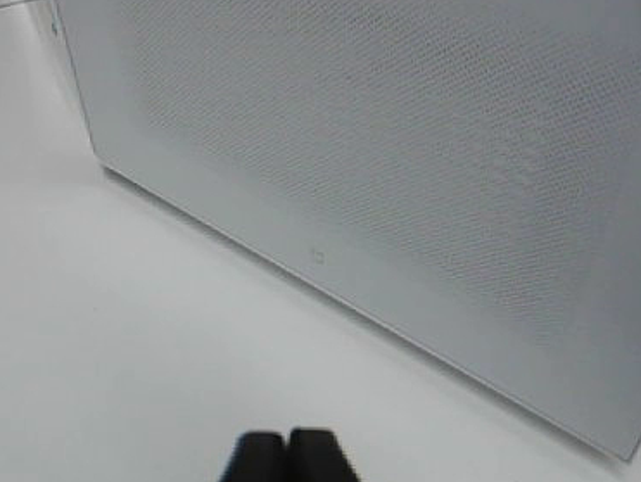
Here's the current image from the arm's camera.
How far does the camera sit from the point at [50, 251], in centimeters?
49.6 centimetres
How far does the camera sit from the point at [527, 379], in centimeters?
39.3 centimetres
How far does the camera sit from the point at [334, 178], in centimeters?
39.6 centimetres
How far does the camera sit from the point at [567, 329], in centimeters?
35.5 centimetres
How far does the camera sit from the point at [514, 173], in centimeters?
32.4 centimetres
